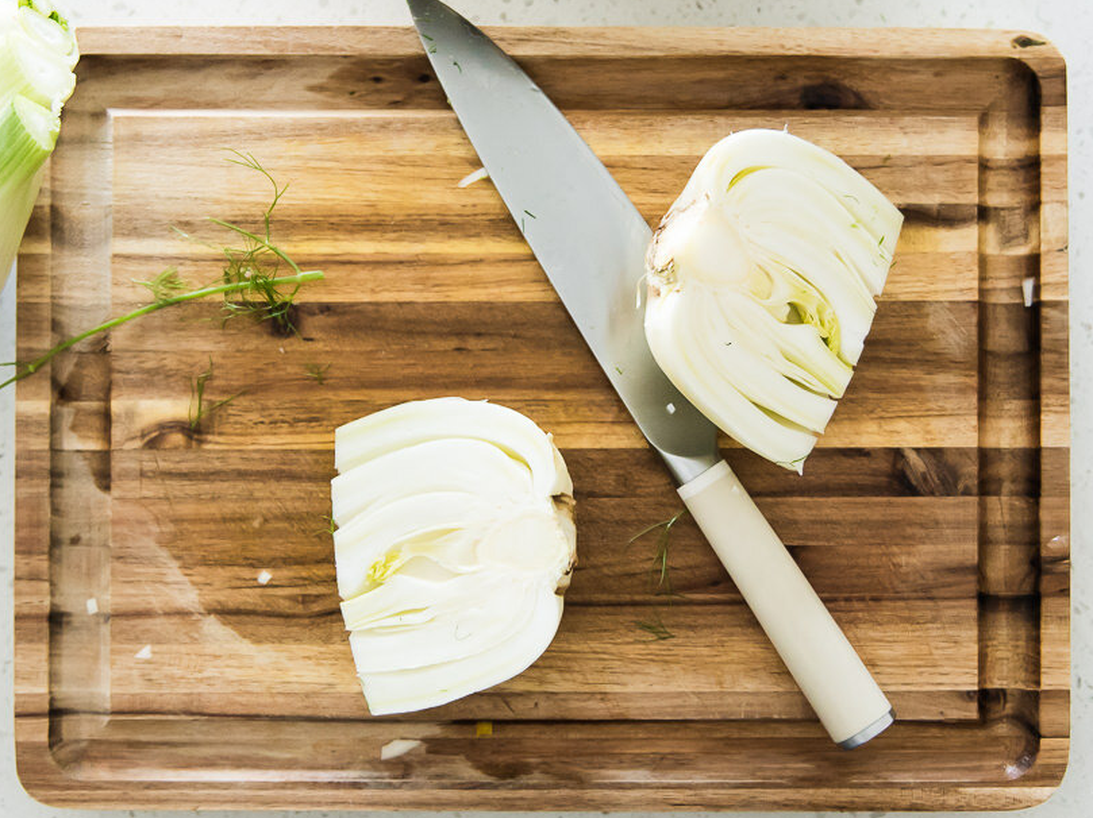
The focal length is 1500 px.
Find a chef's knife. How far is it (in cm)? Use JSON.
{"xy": [612, 328], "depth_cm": 55.2}
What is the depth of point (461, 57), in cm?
55.3
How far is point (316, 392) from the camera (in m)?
0.56
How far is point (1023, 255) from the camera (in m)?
0.56
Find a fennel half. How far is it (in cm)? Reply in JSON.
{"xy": [769, 288], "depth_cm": 54.1}
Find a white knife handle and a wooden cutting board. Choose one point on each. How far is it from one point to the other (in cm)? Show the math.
White knife handle: pixel (788, 608), depth ≈ 54.0 cm
Wooden cutting board: pixel (469, 312), depth ≈ 55.9 cm
Offset in the image plane ≈ 15.7 cm
Depth offset = 55.9 − 54.0 = 1.9 cm
Distance = √(offset in the image plane² + depth offset²) = √(15.7² + 1.9²) = 15.8 cm
